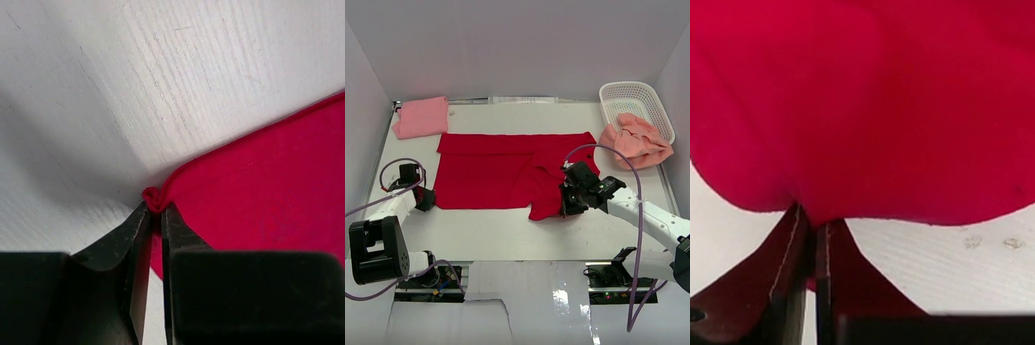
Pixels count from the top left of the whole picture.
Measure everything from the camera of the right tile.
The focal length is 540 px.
Question: Work out how far the cloth located at [947, 26] is from point [983, 297]. Use mm. Just the number.
Answer: 120

Question: Measure point [929, 123] to point [959, 21], straight line. Use mm. Just the number.
Answer: 35

Question: Point [945, 173] is how far from point [856, 39] (mm)? Just the number.
Answer: 57

Question: What's the distance from my viewpoint to point [1022, 51] (mm)? Just the number.
Answer: 170

Question: Estimate depth: the cloth located at [947, 26]. Use mm. Just the number.
Answer: 171

